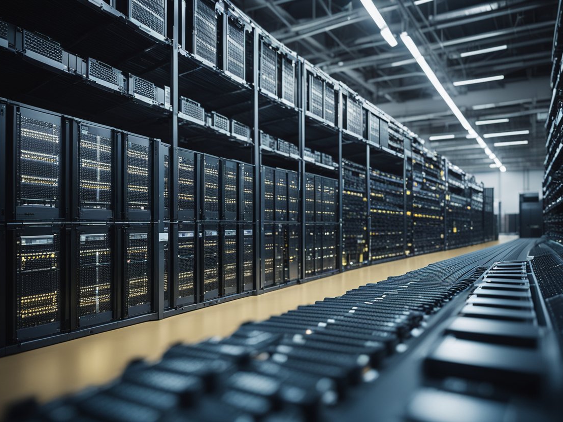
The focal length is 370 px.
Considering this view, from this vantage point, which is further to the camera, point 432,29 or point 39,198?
point 432,29

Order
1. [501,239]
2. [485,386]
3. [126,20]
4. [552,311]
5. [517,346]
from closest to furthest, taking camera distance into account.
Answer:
[485,386], [517,346], [552,311], [126,20], [501,239]

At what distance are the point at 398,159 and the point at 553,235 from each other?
417 centimetres

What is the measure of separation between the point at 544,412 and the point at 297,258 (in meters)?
4.76

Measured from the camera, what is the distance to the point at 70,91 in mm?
3438

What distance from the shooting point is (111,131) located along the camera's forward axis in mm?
3076

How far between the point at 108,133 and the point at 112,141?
8cm

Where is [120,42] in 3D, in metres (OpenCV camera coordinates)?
(-1.52, -1.59, 3.51)

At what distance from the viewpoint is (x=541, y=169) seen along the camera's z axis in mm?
26672

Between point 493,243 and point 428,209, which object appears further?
point 493,243

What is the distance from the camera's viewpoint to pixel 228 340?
1.40 m

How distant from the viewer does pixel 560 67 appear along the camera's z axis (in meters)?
5.21

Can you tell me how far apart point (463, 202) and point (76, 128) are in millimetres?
15431

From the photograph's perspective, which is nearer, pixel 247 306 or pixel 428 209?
pixel 247 306

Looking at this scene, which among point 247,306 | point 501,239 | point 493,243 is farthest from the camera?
point 501,239

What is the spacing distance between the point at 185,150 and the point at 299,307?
2.18 meters

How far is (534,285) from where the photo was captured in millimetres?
2813

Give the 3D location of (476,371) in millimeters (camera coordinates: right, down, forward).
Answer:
(541, 444, 1045)

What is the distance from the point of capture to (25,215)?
2486 millimetres

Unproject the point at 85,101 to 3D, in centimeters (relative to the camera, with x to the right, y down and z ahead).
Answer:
(-198, -110, 376)

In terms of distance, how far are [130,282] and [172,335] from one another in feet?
2.10

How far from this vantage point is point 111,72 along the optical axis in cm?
316

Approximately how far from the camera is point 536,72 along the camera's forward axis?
12248mm
